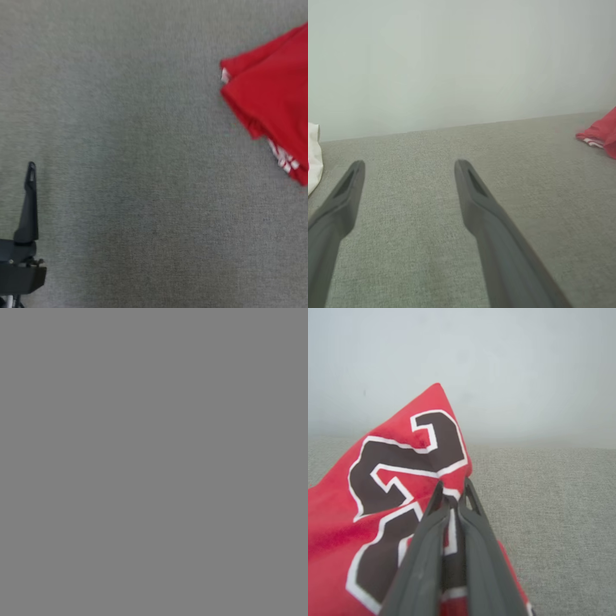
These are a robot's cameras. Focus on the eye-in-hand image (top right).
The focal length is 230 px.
I need to know which of the point at (376, 54) and the point at (403, 190) is farther from the camera.
Answer: the point at (376, 54)
ok so the pale wall at (408, 55) and the point at (511, 65), which one is further away from the camera in this shot
Answer: the point at (511, 65)
Work out whether the point at (568, 62) or the point at (560, 166) is the more distant one.
Answer: the point at (568, 62)
depth from camera for the point at (379, 191)
Answer: 0.224 m
Quick check: how far is the point at (469, 303) from the pale wall at (408, 55)?
Answer: 0.450 m
I need the actual distance from the point at (560, 166) to the point at (376, 54), not the on-screen one.
Answer: 0.386 m
Tell me the distance from the camera to the point at (469, 303).
Answer: 0.147 m
How far is the point at (568, 62) from the point at (511, 65)?
Answer: 0.142 m
